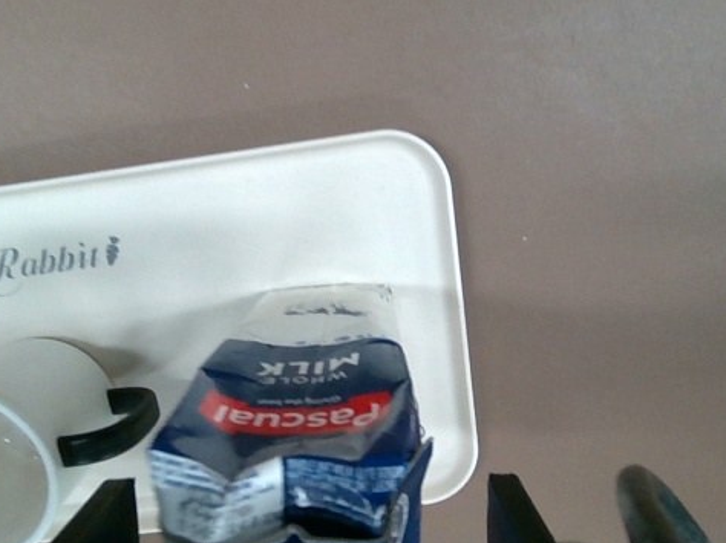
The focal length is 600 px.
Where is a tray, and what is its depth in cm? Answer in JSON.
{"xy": [138, 263], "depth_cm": 33.9}
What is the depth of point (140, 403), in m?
0.327
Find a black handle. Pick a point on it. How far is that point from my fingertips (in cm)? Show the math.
Where the fingertips would meet: at (312, 485), depth ≈ 16.4 cm
Black handle: at (135, 404), depth ≈ 33.1 cm
Forward = object depth - fingertip depth = 33.1 - 16.4 = 16.7 cm
Right of the fingertips ≈ -11.0 cm
Down from the fingertips ≈ 1.6 cm
Total distance = √(forward² + right² + down²) = √(16.7² + (-11.0)² + 1.6²) = 20.1 cm
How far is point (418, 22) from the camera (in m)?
0.311
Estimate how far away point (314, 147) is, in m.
0.321
